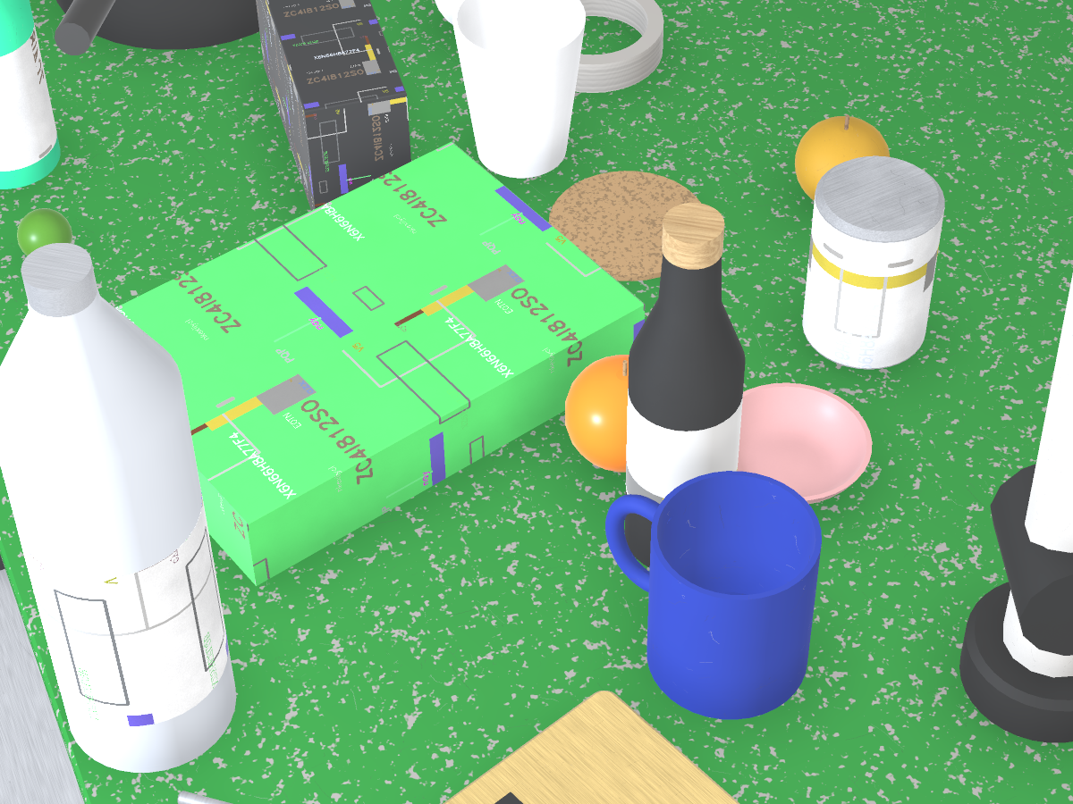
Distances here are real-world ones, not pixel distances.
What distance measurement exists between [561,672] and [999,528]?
0.795 ft

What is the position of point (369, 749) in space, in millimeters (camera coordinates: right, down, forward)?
(-86, 179, 1188)

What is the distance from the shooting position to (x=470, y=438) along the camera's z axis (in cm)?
131.0

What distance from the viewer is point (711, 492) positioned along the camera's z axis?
119.2cm

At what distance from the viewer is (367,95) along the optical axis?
4.625 ft

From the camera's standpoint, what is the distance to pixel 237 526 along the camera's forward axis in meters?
1.241

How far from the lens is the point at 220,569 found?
4.176 feet

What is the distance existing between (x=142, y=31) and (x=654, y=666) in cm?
64.3

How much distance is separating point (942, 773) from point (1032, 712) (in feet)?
0.180

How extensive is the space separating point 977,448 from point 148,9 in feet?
2.121

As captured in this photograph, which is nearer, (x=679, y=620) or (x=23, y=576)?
(x=679, y=620)

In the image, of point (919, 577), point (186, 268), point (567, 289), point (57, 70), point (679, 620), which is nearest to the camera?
point (679, 620)

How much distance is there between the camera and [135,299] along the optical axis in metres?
1.349

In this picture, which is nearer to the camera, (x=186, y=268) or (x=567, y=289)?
(x=567, y=289)

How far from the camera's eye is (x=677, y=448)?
119.3 centimetres

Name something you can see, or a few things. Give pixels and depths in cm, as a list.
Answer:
- ball (43, 230): 142.6 cm
- coaster (620, 220): 146.5 cm

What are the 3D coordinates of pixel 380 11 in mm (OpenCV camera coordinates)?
(-110, -276, 1629)

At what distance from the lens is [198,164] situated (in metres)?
1.515
